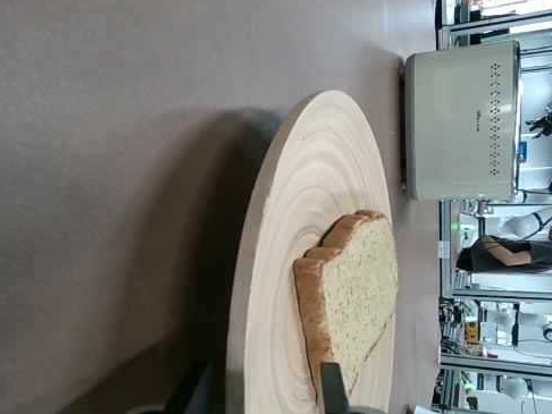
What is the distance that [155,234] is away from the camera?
17.9cm

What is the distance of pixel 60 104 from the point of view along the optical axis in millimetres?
142

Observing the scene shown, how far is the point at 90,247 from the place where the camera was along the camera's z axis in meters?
0.150

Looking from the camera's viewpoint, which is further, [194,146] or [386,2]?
[386,2]

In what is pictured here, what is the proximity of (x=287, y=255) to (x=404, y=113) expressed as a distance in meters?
0.593

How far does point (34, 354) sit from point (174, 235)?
74 mm

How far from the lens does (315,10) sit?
361 mm

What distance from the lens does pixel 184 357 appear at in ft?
0.631

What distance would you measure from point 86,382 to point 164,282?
4.9 centimetres

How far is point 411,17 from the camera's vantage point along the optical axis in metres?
0.874

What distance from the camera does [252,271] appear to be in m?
0.162

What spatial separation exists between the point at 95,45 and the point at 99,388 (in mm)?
118

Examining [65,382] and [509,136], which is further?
[509,136]

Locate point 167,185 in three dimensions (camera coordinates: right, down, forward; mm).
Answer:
(-45, -9, 187)

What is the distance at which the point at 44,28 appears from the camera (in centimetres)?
13.8

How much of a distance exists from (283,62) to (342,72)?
146 mm

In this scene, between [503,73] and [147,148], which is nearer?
[147,148]

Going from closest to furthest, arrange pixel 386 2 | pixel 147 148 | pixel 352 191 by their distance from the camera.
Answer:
pixel 147 148, pixel 352 191, pixel 386 2

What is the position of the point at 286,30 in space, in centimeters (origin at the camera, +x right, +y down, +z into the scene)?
(0.8, -12.0, 30.7)

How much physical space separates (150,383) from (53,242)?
7.2 cm

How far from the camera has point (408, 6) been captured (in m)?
0.828

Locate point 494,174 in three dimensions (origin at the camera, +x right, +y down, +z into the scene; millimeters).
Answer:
(339, -51, 673)

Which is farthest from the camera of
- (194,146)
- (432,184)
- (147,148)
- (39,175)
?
(432,184)
